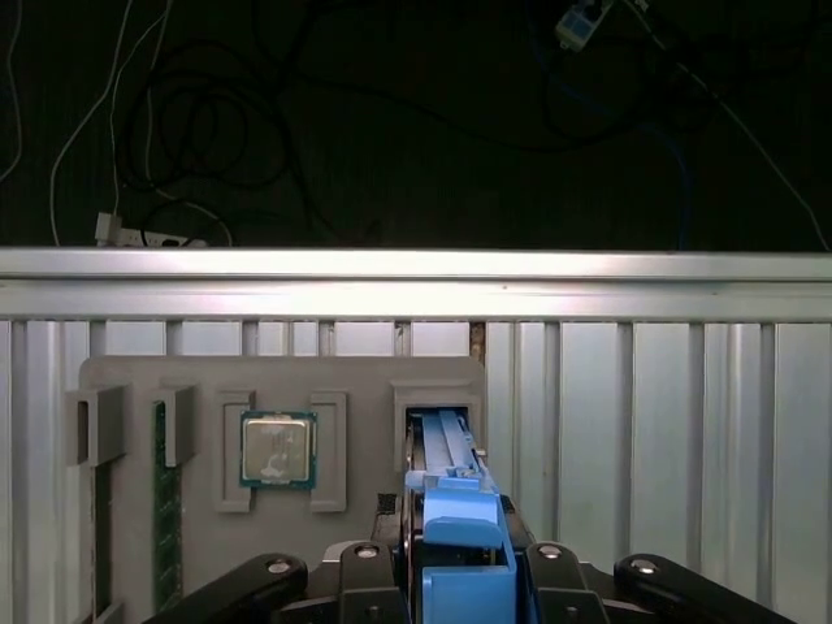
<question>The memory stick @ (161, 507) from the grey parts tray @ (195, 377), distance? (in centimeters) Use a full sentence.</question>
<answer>A straight line from the memory stick @ (161, 507) to the grey parts tray @ (195, 377) would be 6.4cm long.</answer>
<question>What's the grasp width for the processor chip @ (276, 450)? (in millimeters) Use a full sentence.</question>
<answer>From the image, the width of the processor chip @ (276, 450) is estimated at 36mm.</answer>
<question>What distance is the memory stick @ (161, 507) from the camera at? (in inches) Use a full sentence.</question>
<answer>From the viewpoint of this photo, the memory stick @ (161, 507) is 9.6in away.</answer>
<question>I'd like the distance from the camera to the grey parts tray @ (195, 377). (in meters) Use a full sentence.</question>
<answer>Seen from the camera, the grey parts tray @ (195, 377) lies at a depth of 0.263m.</answer>
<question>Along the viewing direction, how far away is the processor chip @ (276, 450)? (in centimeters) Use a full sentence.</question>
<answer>The camera is separated from the processor chip @ (276, 450) by 25.3cm.</answer>
